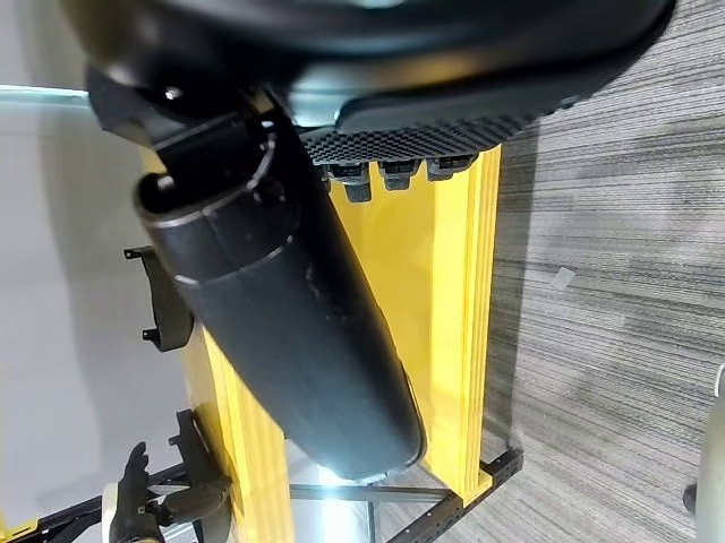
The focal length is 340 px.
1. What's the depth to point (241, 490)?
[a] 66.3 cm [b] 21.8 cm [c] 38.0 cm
c
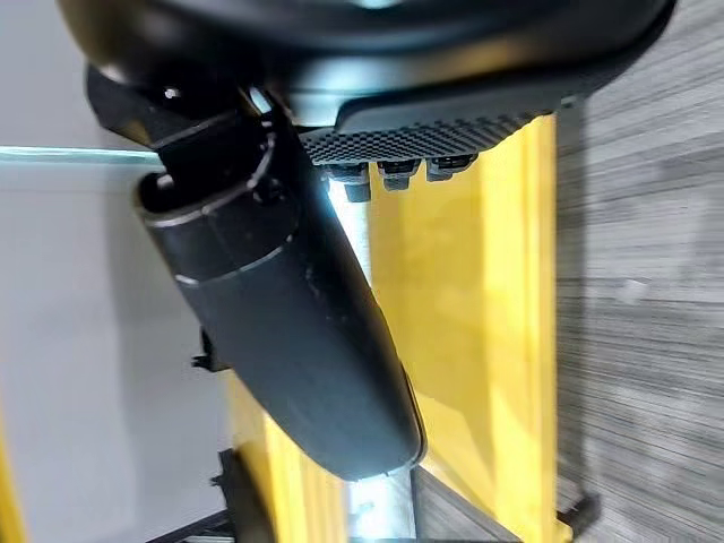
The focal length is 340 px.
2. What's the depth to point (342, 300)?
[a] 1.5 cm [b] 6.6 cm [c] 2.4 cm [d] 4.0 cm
b
